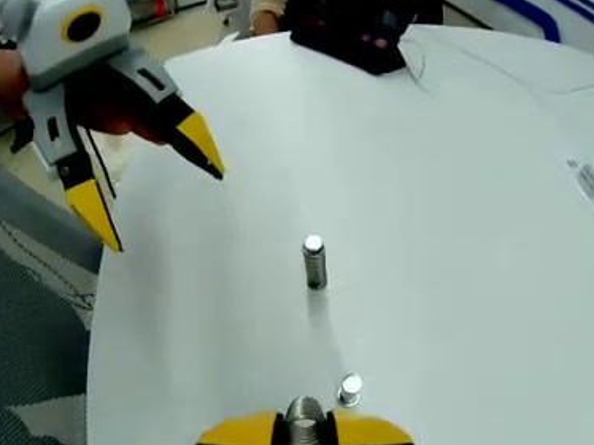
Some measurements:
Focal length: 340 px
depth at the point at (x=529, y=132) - 0.376 metres
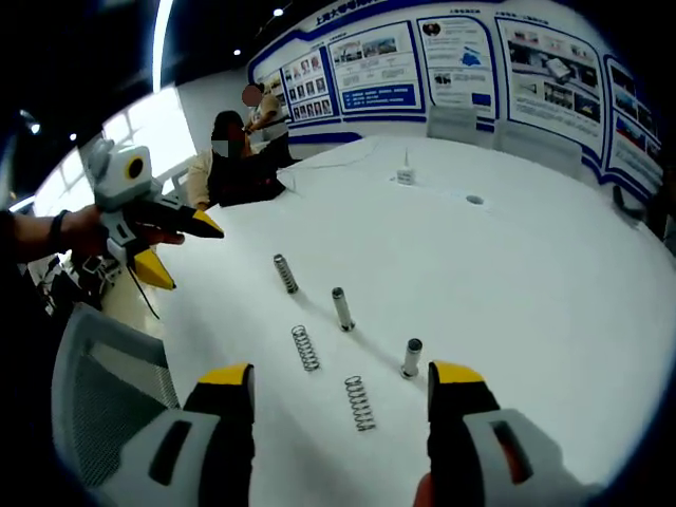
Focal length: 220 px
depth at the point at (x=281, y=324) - 0.252 metres
